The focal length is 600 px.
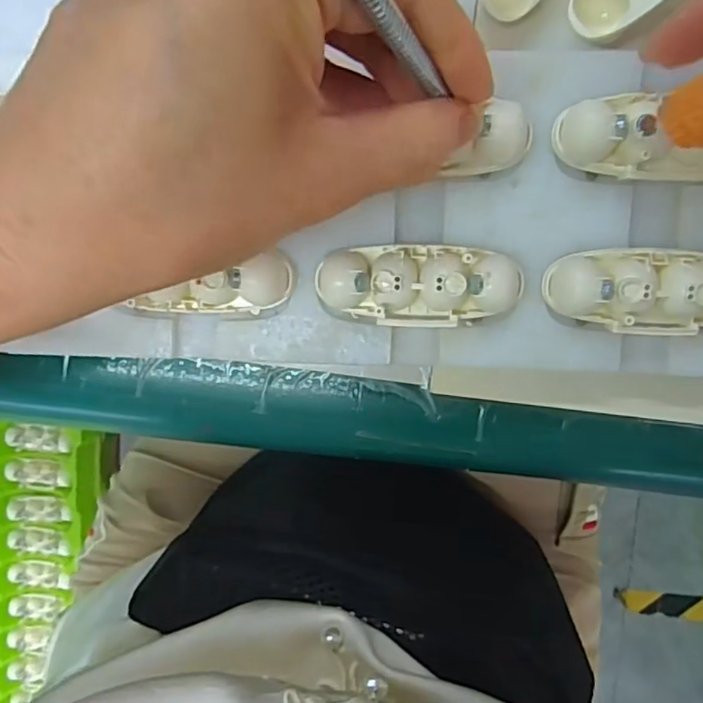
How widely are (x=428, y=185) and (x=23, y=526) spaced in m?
0.514

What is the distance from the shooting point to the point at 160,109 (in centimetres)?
10.3

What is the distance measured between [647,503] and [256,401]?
3.347 feet

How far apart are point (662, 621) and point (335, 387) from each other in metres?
1.135

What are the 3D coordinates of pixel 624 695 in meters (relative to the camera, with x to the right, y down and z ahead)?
(0.501, 0.629, 1.106)

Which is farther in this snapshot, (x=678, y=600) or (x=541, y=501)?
(x=678, y=600)

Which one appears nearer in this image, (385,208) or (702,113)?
(702,113)

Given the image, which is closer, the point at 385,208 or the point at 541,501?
the point at 385,208

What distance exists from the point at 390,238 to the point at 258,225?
78 mm

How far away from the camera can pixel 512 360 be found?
19.5 centimetres

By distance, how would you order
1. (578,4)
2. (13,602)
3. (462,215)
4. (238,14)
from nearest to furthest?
(238,14), (578,4), (462,215), (13,602)

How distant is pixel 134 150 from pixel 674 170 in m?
0.155

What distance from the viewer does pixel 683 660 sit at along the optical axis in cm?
109.0

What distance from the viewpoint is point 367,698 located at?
0.718 feet

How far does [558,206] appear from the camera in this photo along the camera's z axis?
0.619 feet

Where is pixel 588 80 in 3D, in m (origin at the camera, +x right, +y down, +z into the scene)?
(0.075, -0.085, 0.185)

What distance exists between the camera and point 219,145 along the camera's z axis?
0.356 ft

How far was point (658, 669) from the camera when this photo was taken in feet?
3.591

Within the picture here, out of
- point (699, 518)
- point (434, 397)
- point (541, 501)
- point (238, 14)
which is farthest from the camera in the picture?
point (699, 518)

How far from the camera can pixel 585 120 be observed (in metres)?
0.172

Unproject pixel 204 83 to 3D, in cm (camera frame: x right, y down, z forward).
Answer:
(-2.5, -4.5, 10.2)

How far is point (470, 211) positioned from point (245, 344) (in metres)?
0.085

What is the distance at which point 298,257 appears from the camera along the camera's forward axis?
0.197 metres
